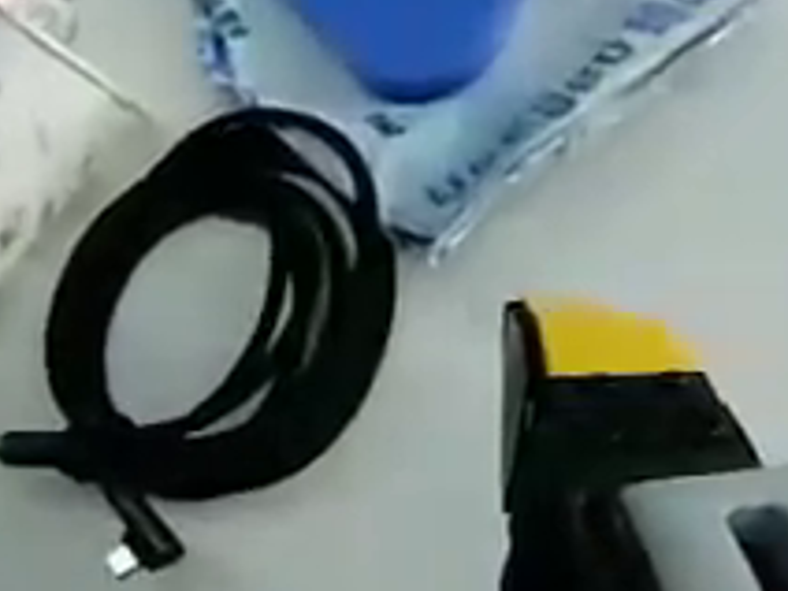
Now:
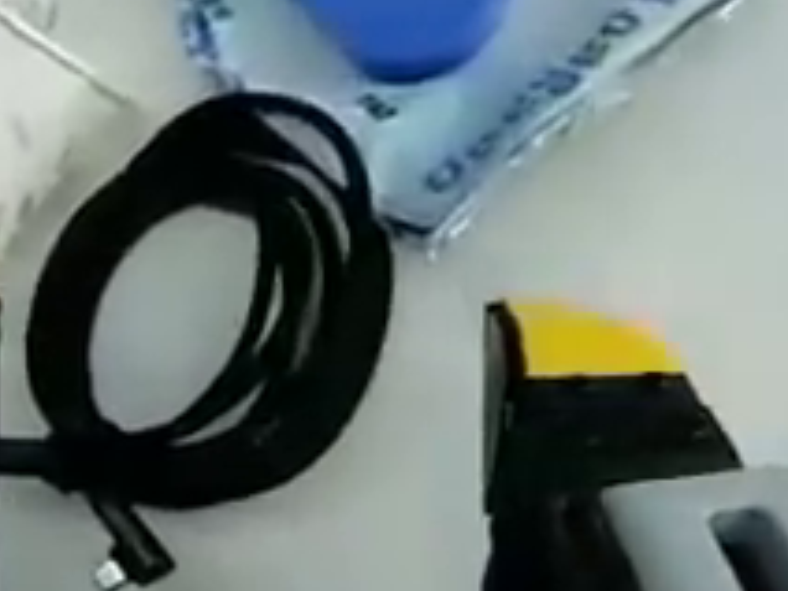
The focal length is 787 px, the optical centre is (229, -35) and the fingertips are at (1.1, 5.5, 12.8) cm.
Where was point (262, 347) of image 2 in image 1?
[272, 347]
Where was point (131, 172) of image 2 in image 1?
[149, 182]
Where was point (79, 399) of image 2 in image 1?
[95, 394]
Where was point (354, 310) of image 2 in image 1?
[360, 315]
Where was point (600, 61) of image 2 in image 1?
[594, 86]
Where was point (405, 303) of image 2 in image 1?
[408, 309]
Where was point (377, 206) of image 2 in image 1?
[384, 217]
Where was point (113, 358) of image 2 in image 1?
[128, 356]
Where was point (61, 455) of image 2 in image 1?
[78, 446]
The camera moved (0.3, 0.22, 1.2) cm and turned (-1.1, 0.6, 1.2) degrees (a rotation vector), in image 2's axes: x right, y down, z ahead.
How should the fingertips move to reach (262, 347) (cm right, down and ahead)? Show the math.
Same point in image 1: (272, 347)
Lens distortion: too large to triangulate
Estimated depth: about 16.2 cm
Right of the camera: about 0.7 cm
Down from the camera: about 8.6 cm
Offset = (right, down, depth) - fingertips = (0.7, 8.6, 16.2) - (1.1, 5.5, 12.8) = (-0.4, 3.1, 3.4) cm
If I closed now, would that point be between the fingertips? no
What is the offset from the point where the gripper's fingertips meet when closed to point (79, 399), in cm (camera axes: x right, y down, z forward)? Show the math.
Same point in image 1: (95, 394)
Lens distortion: too large to triangulate
Estimated depth: about 17.7 cm
Right of the camera: about -3.8 cm
Down from the camera: about 11.1 cm
Offset = (right, down, depth) - fingertips = (-3.8, 11.1, 17.7) - (1.1, 5.5, 12.8) = (-4.9, 5.6, 4.9) cm
If I closed now, would that point be between the fingertips? no
